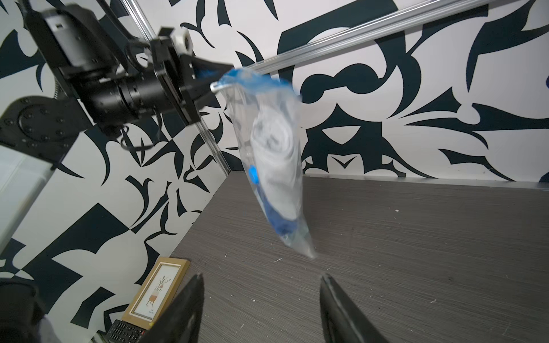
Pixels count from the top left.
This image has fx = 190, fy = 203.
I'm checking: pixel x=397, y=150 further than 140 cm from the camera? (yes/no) No
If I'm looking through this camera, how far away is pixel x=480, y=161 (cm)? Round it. 50
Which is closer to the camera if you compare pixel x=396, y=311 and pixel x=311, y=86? pixel x=396, y=311
